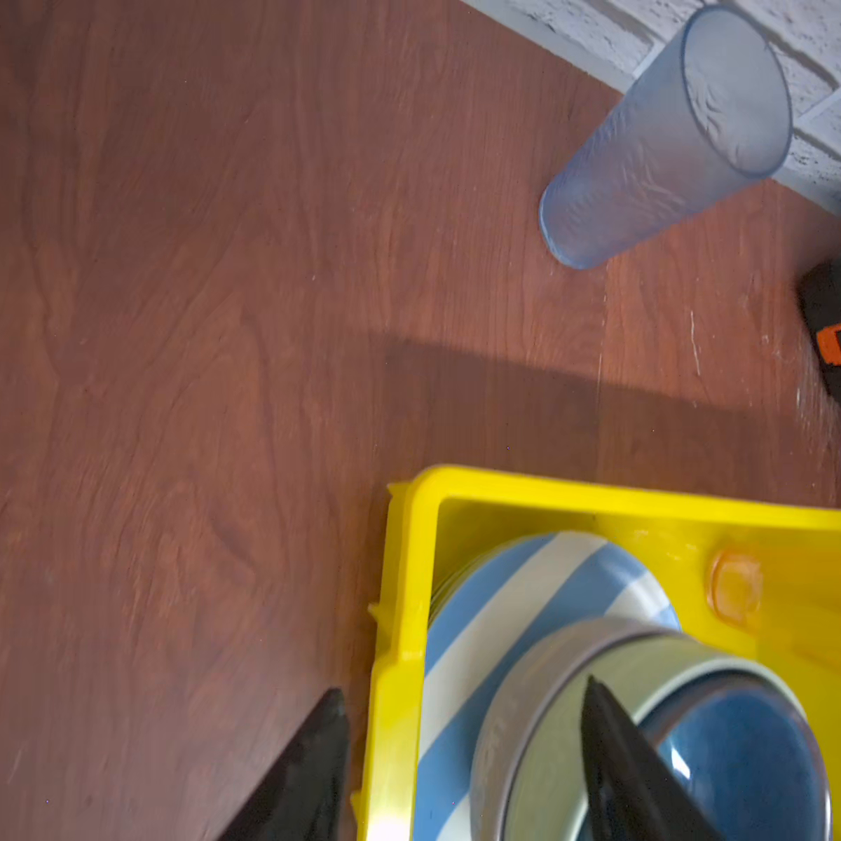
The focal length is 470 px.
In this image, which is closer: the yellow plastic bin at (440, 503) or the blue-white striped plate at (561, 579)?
yellow plastic bin
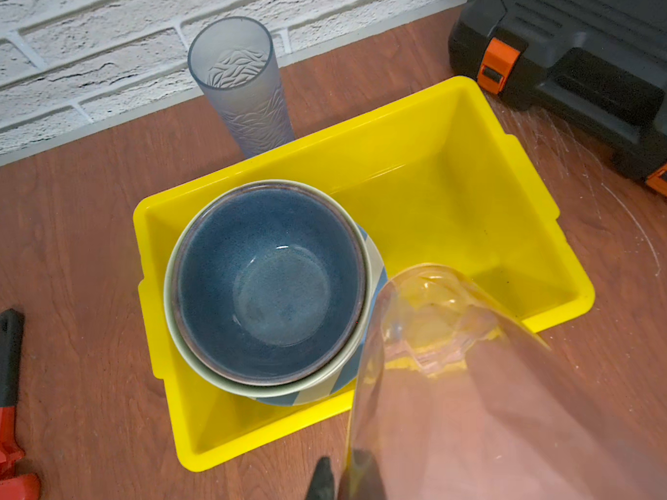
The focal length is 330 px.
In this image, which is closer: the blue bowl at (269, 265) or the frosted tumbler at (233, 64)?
blue bowl
